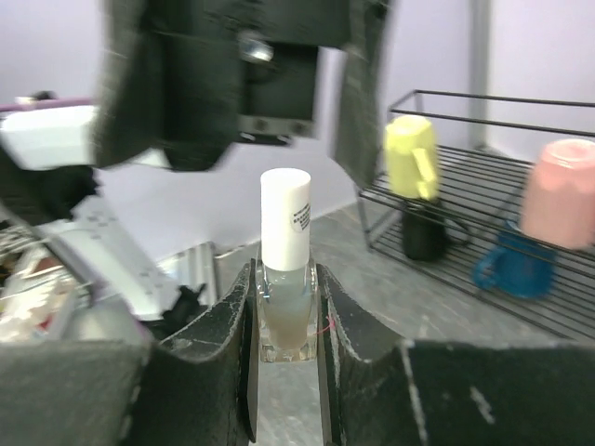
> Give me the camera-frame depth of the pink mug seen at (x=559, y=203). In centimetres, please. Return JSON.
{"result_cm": 40.1}
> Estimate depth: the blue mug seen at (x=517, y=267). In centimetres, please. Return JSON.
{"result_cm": 51.2}
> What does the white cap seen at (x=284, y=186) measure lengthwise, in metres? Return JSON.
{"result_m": 0.033}
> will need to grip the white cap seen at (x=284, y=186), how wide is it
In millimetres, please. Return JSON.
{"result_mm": 15}
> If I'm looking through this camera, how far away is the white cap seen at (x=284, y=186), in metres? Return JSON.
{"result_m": 0.106}
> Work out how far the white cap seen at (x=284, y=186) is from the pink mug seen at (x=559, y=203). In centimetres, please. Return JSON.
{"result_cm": 41.9}
